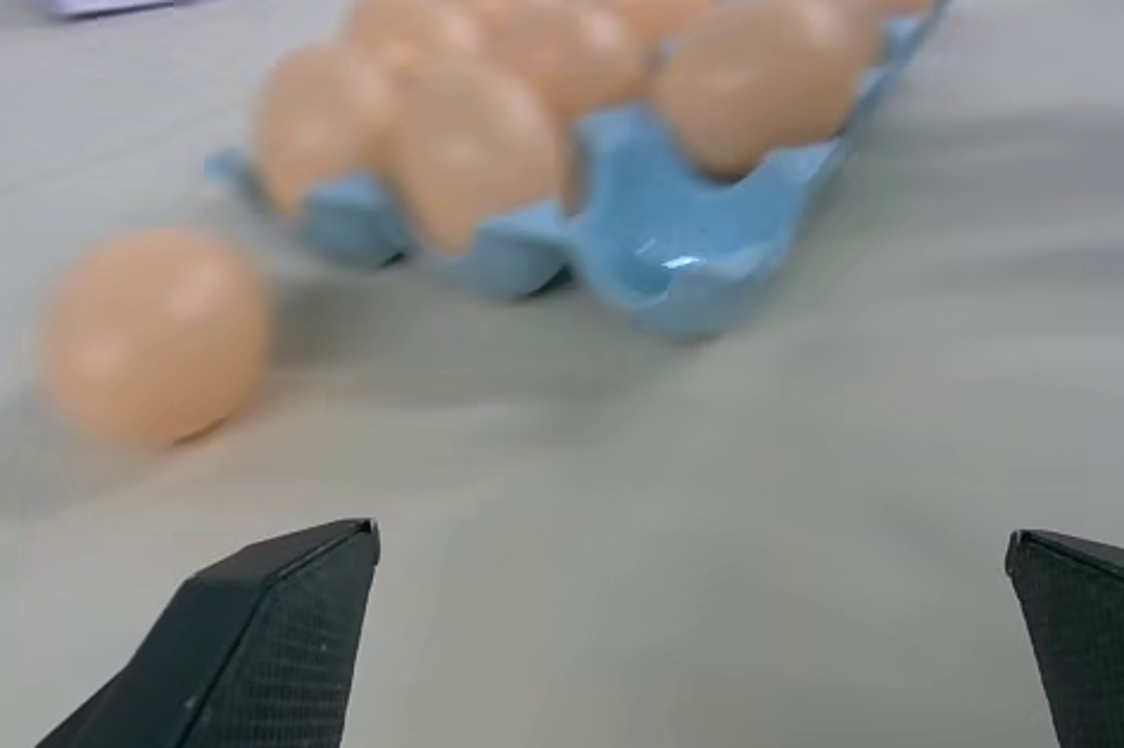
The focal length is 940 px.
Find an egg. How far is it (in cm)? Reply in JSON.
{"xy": [160, 333], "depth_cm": 17.7}
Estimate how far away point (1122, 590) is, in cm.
8.1
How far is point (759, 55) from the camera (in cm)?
23.5
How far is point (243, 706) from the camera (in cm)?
6.8
